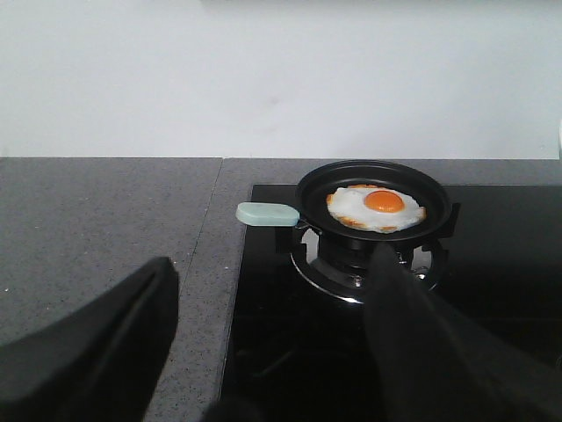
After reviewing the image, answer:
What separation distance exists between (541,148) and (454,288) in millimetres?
421

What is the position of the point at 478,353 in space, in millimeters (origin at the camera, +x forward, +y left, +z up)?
(76, -34, -28)

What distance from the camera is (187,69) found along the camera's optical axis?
2.242 feet

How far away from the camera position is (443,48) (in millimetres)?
661

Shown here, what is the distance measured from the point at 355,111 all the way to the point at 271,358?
448 millimetres

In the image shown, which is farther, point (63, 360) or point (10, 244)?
point (10, 244)

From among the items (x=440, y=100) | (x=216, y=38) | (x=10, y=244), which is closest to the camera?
(x=10, y=244)

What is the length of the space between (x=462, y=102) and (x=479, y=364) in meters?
0.71

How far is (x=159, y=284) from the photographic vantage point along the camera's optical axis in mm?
104

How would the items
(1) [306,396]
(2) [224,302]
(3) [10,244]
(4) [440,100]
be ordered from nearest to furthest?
(1) [306,396], (2) [224,302], (3) [10,244], (4) [440,100]

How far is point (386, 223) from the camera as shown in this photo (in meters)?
0.45

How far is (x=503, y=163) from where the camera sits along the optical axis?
0.74 metres

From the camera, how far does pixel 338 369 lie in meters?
0.38

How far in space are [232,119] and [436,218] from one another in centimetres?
40.0

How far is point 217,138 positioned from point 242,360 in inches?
17.12

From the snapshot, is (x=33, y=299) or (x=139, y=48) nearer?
(x=33, y=299)

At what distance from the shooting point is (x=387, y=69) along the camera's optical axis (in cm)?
67.9

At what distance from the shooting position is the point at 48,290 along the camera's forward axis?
1.578ft

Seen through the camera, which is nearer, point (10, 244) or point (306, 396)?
point (306, 396)

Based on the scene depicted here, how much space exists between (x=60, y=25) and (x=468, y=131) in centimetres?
66.5

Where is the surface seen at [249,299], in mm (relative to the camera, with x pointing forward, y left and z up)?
(461, 34, -113)

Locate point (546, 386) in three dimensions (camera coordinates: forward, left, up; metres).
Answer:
(0.066, -0.040, -0.029)

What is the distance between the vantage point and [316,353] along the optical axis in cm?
39.9
